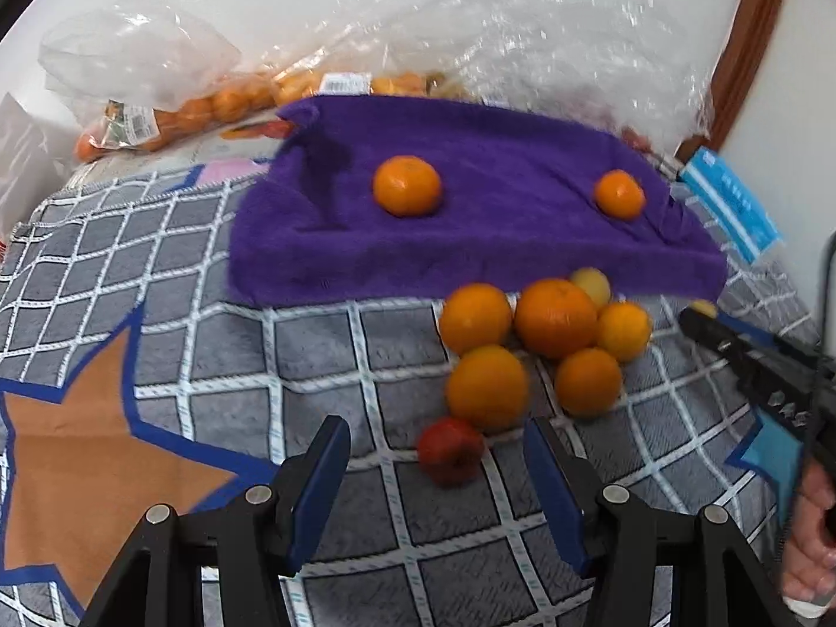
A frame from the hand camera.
Taking the top-left corner as the origin, which would have the maximum y pixel coordinate, the tangerine at column 555, row 319 or the small red fruit at column 450, row 447? Return JSON.
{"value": "the small red fruit"}
If the small red fruit at column 450, row 447 is handed over to where the small yellow fruit at column 588, row 279 sits, which way does it travel in the image, left or right? Return JSON.
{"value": "right"}
A person stands across from the camera looking straight at it. To that person, is the small yellow fruit at column 588, row 279 on the left or right side of the small red fruit at column 450, row 447? Return JSON.
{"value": "left"}
Suppose a toy car drives from the tangerine at column 555, row 319 straight to the photo's left side. Does it have to cross the middle of the photo? Return JSON.
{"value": "yes"}
